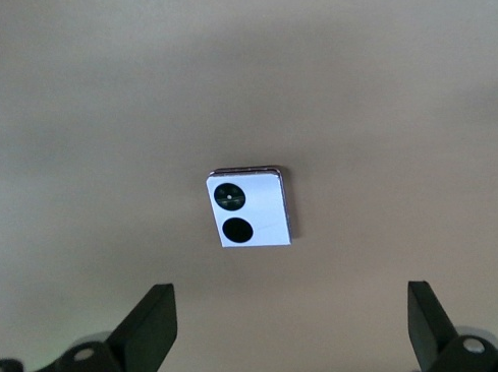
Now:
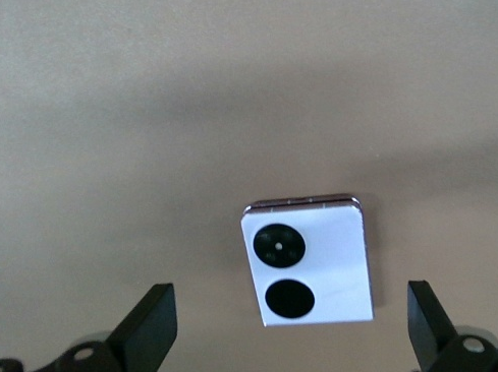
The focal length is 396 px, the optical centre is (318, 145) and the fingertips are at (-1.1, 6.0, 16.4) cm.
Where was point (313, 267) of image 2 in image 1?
[251, 211]
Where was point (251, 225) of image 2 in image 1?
[212, 183]
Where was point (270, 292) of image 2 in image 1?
[225, 225]
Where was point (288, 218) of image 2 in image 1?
[235, 180]
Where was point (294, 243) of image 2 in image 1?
[239, 195]
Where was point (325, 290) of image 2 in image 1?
[259, 225]
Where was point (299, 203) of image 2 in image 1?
[242, 171]
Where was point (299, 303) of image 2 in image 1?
[244, 233]
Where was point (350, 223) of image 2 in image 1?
[272, 184]
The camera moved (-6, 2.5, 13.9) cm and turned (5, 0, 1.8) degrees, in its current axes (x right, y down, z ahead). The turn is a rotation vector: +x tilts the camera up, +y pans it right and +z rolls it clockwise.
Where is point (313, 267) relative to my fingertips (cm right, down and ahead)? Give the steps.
In image 1: (251, 211)
Lens distortion: small
Without the rotation = (251, 211) rotated by (-5, 0, -1.8) degrees = (252, 249)
Shift in x = 252 - 313 = -61 px
Pixels from centre = 252 - 318 = -66 px
Depth = (focal length * move right - pixels from centre * move ahead) / shift = (396 * (-6) - (-66) * 13.9) / (-61) = (-2376 - (-917.4)) / (-61) = -1458.6 / (-61) = 23.9 cm
Right of the camera = (x - centre x) * depth / focal length = (313 - 318) * 23.9 / 396 = -0.3 cm
Down from the camera = (y - centre y) * depth / focal length = (267 - 145) * 23.9 / 396 = 7.4 cm
Offset = (right, down, depth) - fingertips = (-0.3, 7.4, 23.9) - (-1.1, 6.0, 16.4) = (0.8, 1.4, 7.5) cm
Between the fingers? no
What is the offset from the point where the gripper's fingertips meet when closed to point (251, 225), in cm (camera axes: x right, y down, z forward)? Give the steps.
In image 1: (212, 183)
Lens distortion: small
Without the rotation = (212, 183) rotated by (-5, 0, -1.8) degrees = (212, 222)
Shift in x = 212 - 251 = -39 px
Pixels from centre = 212 - 318 = -106 px
Depth = (focal length * move right - pixels from centre * move ahead) / shift = (396 * (-6) - (-106) * 13.9) / (-39) = (-2376 - (-1473.4)) / (-39) = -902.6 / (-39) = 23.1 cm
Right of the camera = (x - centre x) * depth / focal length = (251 - 318) * 23.1 / 396 = -3.9 cm
Down from the camera = (y - centre y) * depth / focal length = (225 - 145) * 23.1 / 396 = 4.7 cm
Offset = (right, down, depth) - fingertips = (-3.9, 4.7, 23.1) - (-1.1, 6.0, 16.4) = (-2.8, -1.3, 6.7) cm
Between the fingers? no
